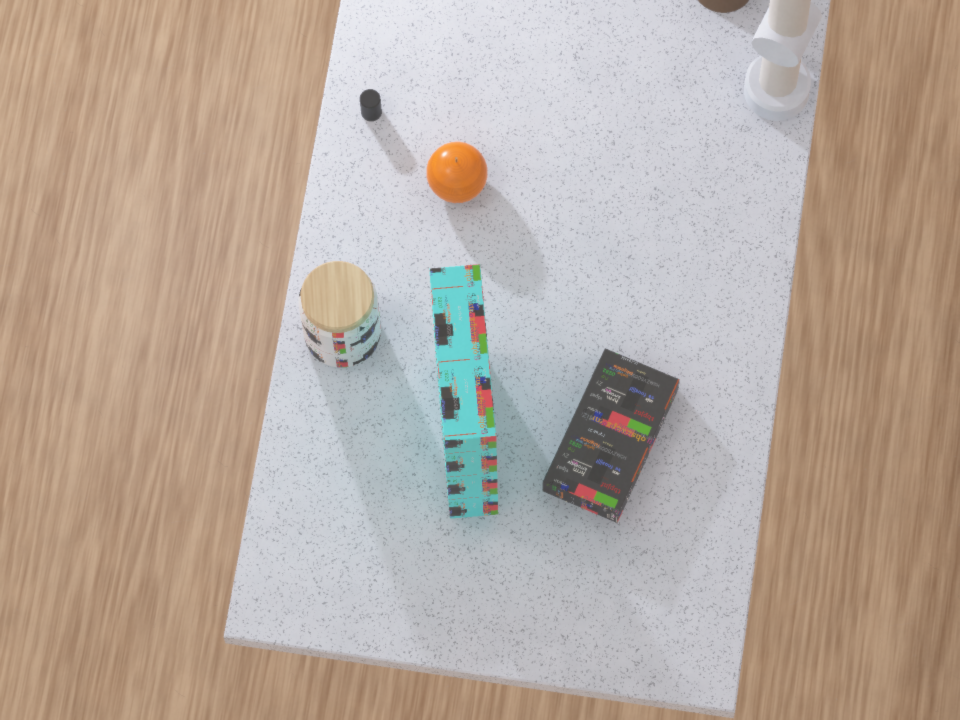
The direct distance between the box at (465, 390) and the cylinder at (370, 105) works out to 0.5 m.
